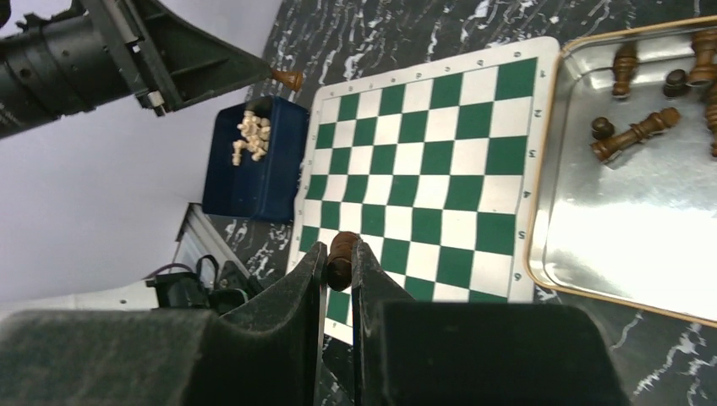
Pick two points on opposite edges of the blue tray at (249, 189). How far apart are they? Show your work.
Physical size ≈ 20.4 cm
Edge pixels: (246, 217), (265, 96)
Apparent size = √((265 - 246)² + (217 - 96)²) = 122 px
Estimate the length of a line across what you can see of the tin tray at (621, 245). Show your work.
Physical size ≈ 19.0 cm
Edge pixels: (621, 32), (621, 302)
Apparent size = 302 - 32 = 270 px
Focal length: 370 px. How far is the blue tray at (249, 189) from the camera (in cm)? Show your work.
Distance from the camera = focal length · physical size / apparent size = 370 · 20.4 / 122 = 61.9 cm
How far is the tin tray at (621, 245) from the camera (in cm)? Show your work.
Distance from the camera = focal length · physical size / apparent size = 370 · 19.0 / 270 = 26.0 cm
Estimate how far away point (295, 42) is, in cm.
60.9
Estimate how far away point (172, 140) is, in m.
0.694
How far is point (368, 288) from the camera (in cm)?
9.3
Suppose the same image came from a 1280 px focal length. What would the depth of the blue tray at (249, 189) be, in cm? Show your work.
Distance from the camera = focal length · physical size / apparent size = 1280 · 20.4 / 122 = 214.0 cm
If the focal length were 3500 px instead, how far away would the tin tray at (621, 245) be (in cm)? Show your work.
Distance from the camera = focal length · physical size / apparent size = 3500 · 19.0 / 270 = 246.3 cm
